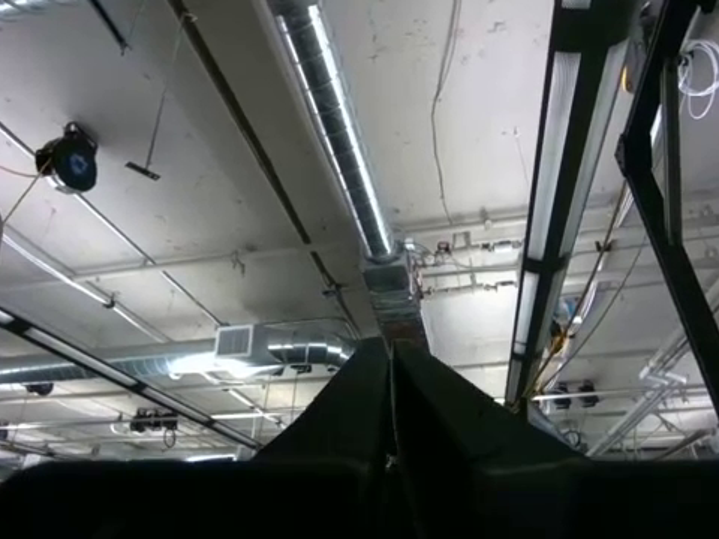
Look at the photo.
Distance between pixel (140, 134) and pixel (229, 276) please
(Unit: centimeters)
About 110.9 cm, straight-line.
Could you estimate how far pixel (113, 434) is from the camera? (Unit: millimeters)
4694 mm or so.
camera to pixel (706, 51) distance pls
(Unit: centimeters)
Its depth is about 192.1 cm.
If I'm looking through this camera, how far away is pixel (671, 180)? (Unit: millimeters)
Pixel (671, 180) sits about 819 mm away.
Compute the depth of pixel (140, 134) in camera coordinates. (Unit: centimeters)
Looks like 209.8 cm.
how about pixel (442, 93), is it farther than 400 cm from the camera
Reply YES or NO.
NO.
